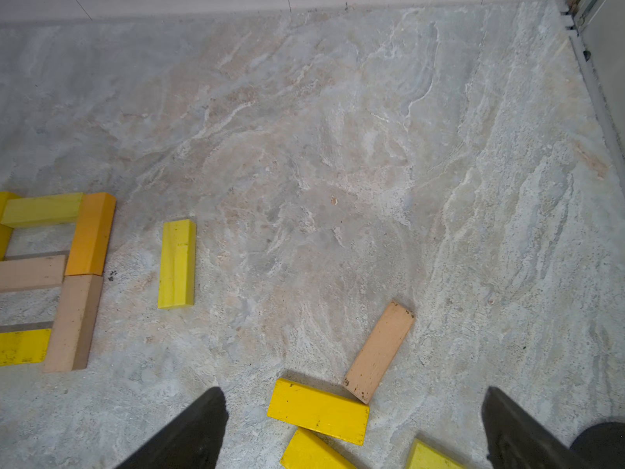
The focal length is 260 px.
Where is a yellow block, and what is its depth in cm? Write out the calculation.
Pixel: (302, 406)
Endpoints: (271, 396), (366, 425)
Size in the image = sqrt((366 - 271)**2 + (425 - 396)**2) = 99 px
True size ~ 9.1 cm
Distance = focal length * true size / size in the image = 260 * 9.1 / 99 = 23.9 cm
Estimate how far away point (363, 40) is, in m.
0.391
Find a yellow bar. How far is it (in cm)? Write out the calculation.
Pixel: (86, 261)
Endpoints: (83, 274), (99, 193)
Size in the image = sqrt((99 - 83)**2 + (274 - 193)**2) = 83 px
True size ~ 9.1 cm
Distance = focal length * true size / size in the image = 260 * 9.1 / 83 = 28.5 cm
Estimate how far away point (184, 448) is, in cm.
7.1
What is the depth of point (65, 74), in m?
0.392
